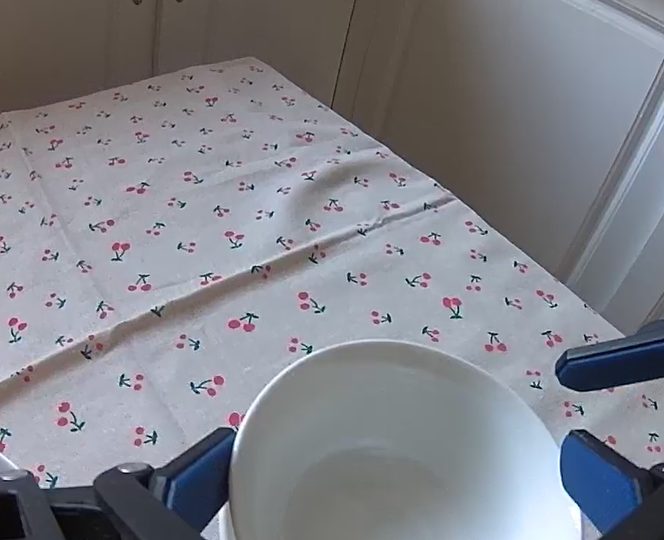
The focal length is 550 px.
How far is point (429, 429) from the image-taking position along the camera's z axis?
18.7 centimetres

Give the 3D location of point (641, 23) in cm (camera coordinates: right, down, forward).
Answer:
(37.2, -31.8, 55.7)

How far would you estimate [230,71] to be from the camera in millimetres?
536

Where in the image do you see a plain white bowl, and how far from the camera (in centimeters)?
(401, 474), 18.6 centimeters

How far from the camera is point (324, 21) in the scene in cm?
90.3

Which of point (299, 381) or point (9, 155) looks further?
point (9, 155)

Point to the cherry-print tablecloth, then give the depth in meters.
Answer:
(113, 223), 0.345 meters

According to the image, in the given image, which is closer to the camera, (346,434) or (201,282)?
(346,434)

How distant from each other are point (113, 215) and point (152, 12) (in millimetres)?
487

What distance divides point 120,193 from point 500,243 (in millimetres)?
275

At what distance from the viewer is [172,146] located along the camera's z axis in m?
0.42

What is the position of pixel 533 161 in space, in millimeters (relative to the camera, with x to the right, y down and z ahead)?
(291, -164, 761)

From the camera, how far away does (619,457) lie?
0.354 feet

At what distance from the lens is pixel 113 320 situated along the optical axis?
0.930 feet

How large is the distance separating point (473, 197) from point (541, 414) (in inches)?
25.23

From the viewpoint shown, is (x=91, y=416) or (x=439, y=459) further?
(x=91, y=416)

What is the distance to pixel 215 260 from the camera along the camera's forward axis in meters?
0.34

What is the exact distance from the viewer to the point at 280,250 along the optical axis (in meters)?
0.34

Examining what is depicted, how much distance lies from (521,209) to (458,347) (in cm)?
56.1
